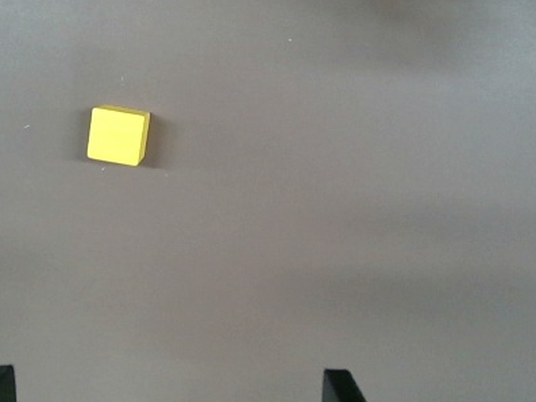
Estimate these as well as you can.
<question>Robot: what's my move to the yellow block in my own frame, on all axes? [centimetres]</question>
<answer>Approximately 7.1 cm left, 7.6 cm up and 34.5 cm forward.</answer>
